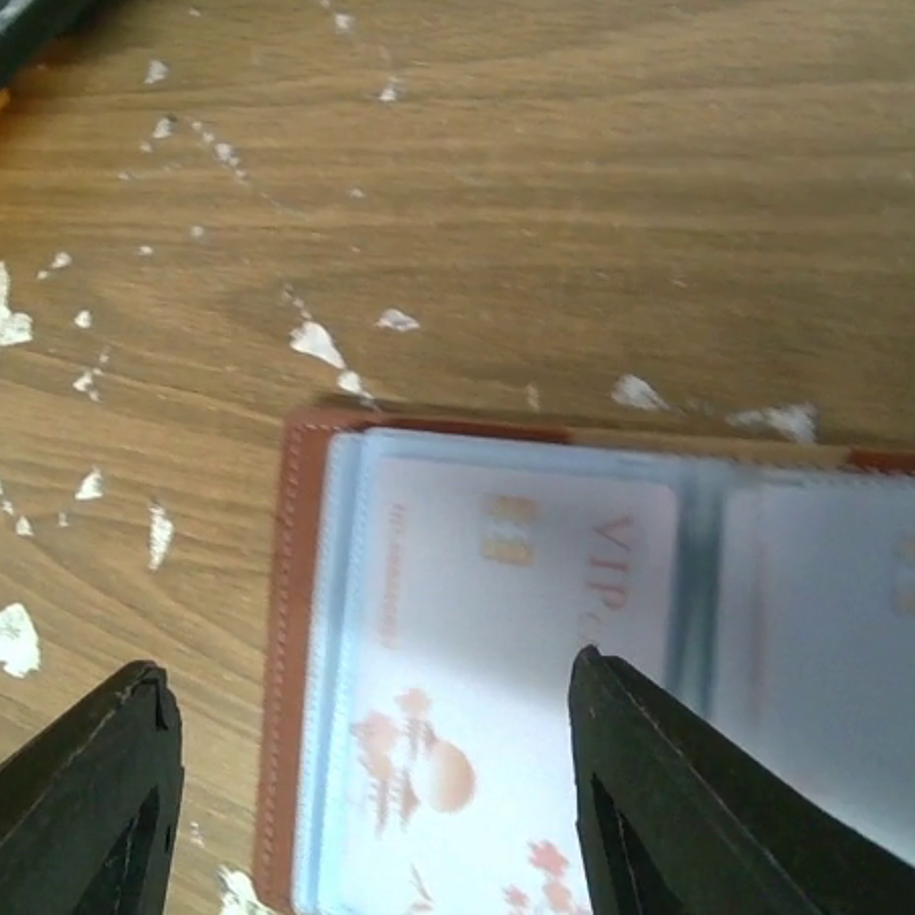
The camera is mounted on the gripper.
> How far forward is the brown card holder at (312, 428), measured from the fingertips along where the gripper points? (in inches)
2.9
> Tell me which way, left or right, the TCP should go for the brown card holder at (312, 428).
left
